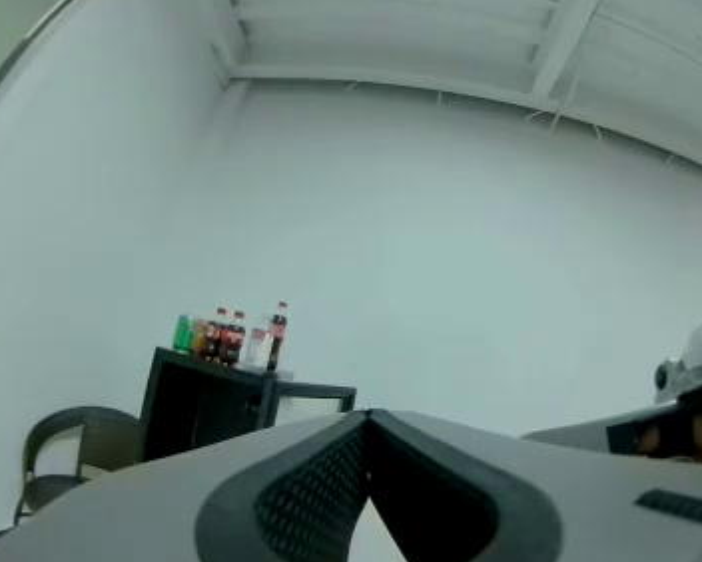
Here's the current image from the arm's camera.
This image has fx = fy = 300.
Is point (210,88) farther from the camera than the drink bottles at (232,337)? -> yes
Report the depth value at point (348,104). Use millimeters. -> 1717 millimeters
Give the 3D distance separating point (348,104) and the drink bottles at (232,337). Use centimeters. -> 157.2 centimeters
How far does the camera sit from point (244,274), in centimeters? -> 148.5 centimeters
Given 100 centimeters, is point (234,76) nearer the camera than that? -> no
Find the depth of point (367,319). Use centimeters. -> 138.5 centimeters
